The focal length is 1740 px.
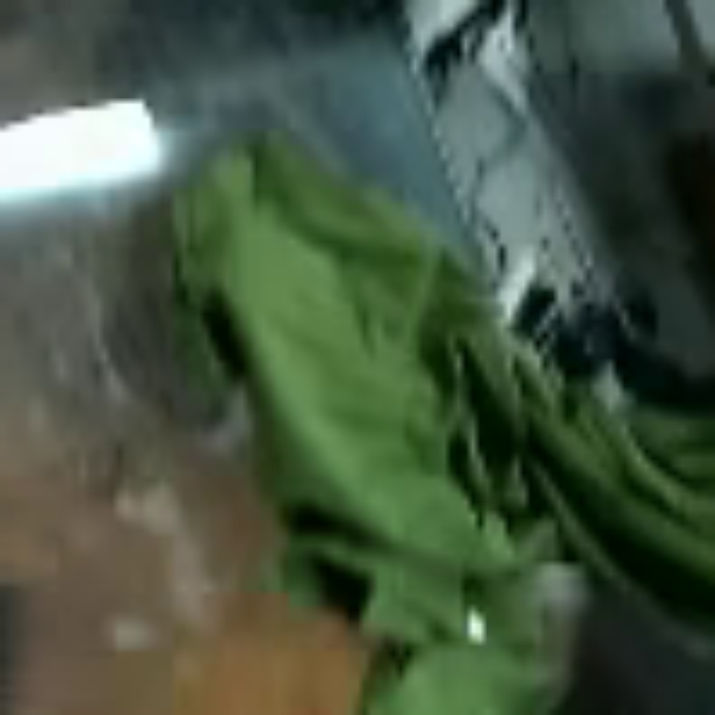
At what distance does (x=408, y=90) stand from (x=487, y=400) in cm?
26.3

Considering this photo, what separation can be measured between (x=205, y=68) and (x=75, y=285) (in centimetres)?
20.4

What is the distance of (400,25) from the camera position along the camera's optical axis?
1.224m

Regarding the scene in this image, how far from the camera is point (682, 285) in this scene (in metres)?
3.116

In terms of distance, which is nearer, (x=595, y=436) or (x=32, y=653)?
(x=32, y=653)

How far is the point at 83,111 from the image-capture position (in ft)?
2.953

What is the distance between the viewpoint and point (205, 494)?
2.944 feet

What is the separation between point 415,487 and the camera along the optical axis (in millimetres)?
973

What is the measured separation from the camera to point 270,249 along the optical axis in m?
0.955

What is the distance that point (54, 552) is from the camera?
0.795 metres

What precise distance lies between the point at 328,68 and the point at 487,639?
1.237 ft

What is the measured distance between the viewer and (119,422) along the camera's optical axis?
2.811 ft

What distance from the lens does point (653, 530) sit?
3.368 ft

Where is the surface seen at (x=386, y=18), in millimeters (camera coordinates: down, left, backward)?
(-235, -20, -1208)

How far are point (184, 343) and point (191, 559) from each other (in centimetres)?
11.8

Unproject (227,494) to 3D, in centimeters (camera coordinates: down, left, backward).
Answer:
(7.2, 6.9, -91.2)

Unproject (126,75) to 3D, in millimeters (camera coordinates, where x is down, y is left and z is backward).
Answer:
(-153, 126, -940)

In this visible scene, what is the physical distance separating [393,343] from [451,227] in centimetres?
18.5

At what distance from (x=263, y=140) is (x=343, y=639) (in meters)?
0.289
